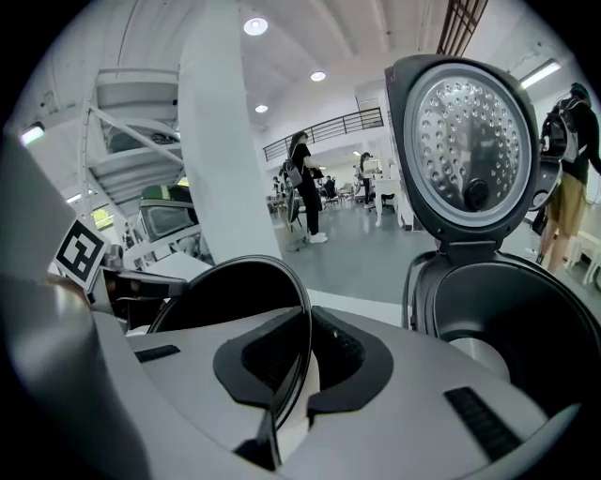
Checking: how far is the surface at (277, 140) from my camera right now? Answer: around 548 cm
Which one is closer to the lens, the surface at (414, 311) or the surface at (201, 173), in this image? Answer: the surface at (414, 311)
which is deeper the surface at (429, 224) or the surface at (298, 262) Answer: the surface at (298, 262)
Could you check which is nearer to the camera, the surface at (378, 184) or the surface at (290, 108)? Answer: the surface at (378, 184)
